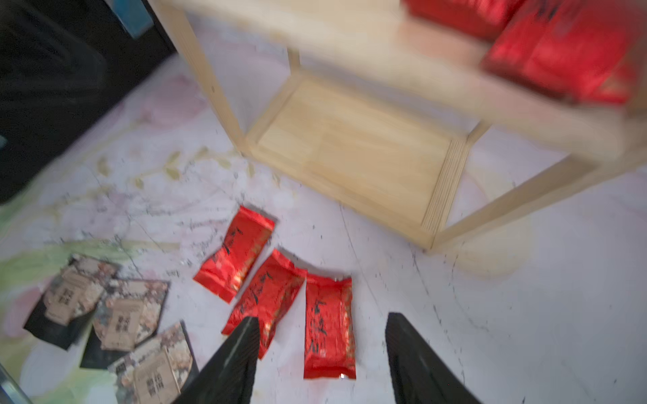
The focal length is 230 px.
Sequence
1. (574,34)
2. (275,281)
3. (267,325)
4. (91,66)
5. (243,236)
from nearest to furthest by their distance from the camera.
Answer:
1. (574,34)
2. (91,66)
3. (267,325)
4. (275,281)
5. (243,236)

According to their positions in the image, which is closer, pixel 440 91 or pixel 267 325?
pixel 440 91

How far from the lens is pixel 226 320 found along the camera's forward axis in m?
0.271

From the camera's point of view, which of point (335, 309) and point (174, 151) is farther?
point (174, 151)

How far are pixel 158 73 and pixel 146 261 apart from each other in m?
0.333

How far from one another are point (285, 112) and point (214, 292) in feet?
0.845

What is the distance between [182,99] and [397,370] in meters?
0.473

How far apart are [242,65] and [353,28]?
1.200 ft

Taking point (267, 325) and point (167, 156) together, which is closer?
point (267, 325)

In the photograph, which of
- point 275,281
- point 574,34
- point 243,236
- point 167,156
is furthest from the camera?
point 167,156

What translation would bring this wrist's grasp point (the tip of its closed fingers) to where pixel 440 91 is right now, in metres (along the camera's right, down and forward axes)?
(0.061, -0.101, 0.021)

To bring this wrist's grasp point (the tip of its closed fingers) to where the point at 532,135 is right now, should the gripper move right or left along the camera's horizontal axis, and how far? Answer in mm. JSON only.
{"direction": "right", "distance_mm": 101}

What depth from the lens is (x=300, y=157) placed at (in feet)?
1.077

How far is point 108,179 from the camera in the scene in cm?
34.4

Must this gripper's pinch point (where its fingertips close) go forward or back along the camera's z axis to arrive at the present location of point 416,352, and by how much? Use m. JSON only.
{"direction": "back", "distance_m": 0.022}

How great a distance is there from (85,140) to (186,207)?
224mm

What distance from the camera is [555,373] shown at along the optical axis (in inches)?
9.66

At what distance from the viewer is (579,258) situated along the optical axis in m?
0.289

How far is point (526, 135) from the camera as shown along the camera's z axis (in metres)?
0.110

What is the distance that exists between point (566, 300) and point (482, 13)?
1.100ft

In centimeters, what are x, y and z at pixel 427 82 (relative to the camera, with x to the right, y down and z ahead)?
(5.5, -5.6, 11.7)

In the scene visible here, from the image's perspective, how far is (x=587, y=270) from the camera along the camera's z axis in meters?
0.284

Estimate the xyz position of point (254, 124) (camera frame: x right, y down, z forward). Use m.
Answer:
(-0.101, -0.105, 0.349)

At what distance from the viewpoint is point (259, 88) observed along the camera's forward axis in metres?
0.408

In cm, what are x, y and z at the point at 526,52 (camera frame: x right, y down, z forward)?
(8.8, -5.7, 9.6)

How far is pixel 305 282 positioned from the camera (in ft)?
0.940

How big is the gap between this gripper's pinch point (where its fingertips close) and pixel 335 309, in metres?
0.169
